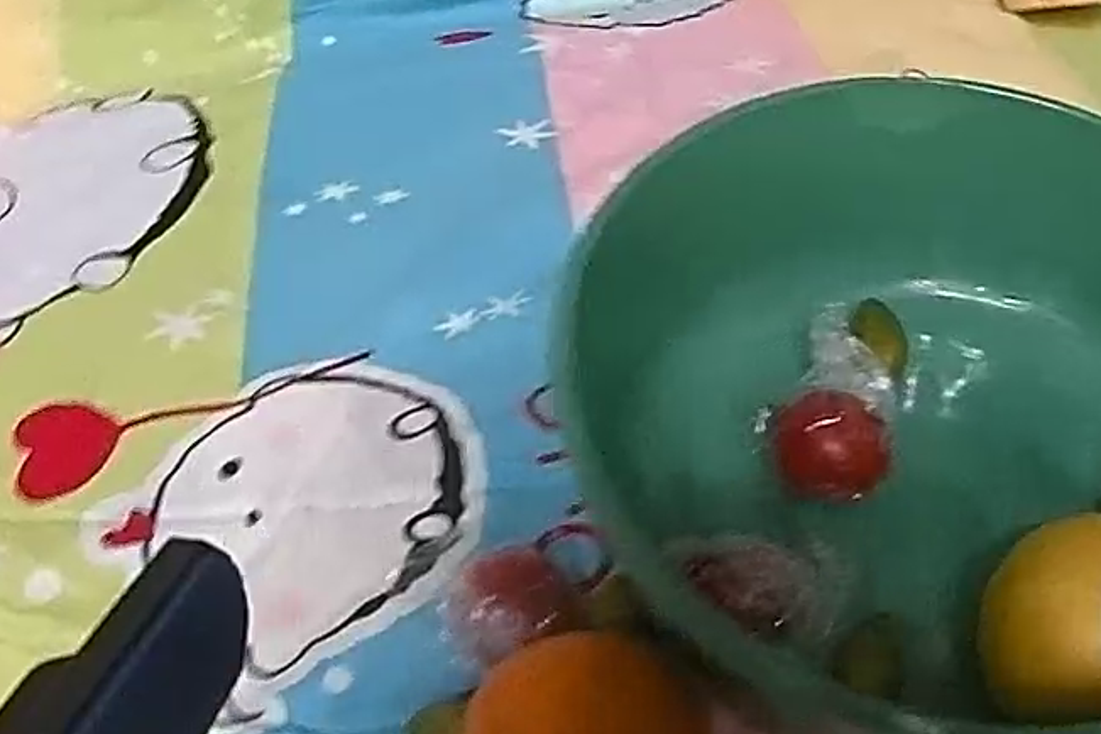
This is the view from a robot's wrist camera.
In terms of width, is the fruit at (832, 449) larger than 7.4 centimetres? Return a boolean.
false
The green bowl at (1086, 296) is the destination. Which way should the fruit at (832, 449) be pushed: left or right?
right
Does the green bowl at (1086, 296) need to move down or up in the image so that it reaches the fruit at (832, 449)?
down
